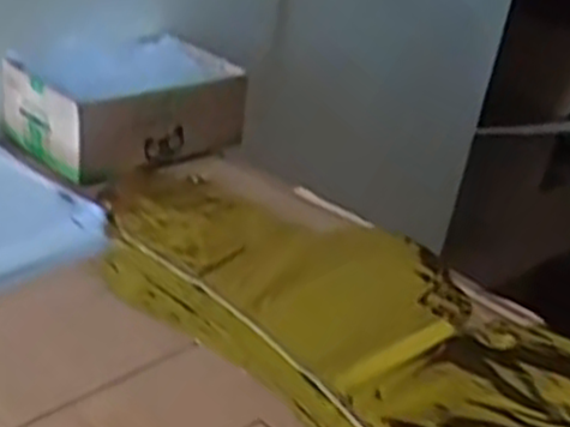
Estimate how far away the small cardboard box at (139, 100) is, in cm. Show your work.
Edge pixels: (2, 116), (247, 93)
Physical span: about 22.0 cm
Apparent span = sqrt((247 - 2)^2 + (116 - 93)^2) = 246 px
Focal length: about 900 px
Depth = focal length * physical span / apparent span = 900 * 22.0 / 246 = 80.5 cm
